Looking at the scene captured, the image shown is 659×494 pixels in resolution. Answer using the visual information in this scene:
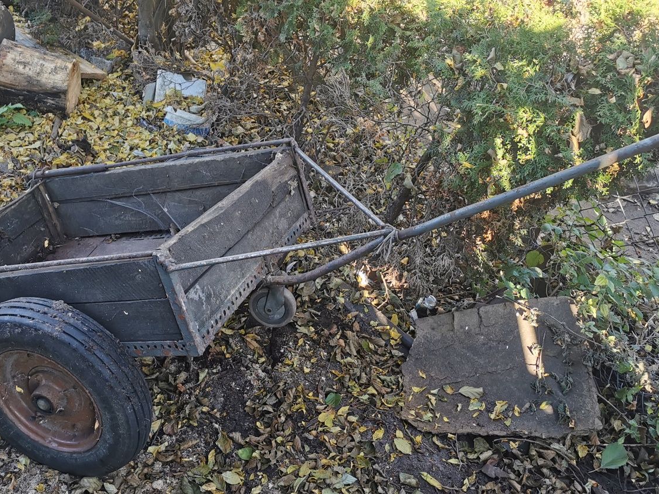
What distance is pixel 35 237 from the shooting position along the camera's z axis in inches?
157

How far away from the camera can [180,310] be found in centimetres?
266

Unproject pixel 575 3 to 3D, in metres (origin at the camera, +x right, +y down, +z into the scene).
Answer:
(1.35, -1.33, 3.49)

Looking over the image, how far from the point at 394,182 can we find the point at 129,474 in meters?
2.72

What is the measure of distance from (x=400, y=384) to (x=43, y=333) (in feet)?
6.98

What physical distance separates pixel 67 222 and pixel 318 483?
2350 mm

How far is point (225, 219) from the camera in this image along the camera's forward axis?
3052mm

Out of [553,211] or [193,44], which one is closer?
[553,211]

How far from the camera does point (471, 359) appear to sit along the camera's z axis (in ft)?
12.5

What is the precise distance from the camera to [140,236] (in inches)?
161

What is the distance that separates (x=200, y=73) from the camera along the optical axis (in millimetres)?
5882

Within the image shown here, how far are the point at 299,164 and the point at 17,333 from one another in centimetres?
179

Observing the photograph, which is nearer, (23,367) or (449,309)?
(23,367)

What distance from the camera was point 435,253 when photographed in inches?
167

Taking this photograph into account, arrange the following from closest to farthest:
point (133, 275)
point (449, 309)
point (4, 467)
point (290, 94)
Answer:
point (133, 275)
point (4, 467)
point (449, 309)
point (290, 94)

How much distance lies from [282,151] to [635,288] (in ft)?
7.65

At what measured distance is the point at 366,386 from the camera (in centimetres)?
384

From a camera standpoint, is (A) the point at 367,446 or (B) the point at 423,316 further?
(B) the point at 423,316

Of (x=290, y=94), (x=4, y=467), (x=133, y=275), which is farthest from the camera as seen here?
(x=290, y=94)

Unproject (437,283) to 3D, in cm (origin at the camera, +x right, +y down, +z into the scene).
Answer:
(75, 25, 441)

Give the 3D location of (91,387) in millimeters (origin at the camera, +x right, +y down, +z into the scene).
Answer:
(-1039, 615, 2716)

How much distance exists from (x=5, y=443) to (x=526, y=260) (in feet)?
10.9

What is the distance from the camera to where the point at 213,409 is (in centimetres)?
352
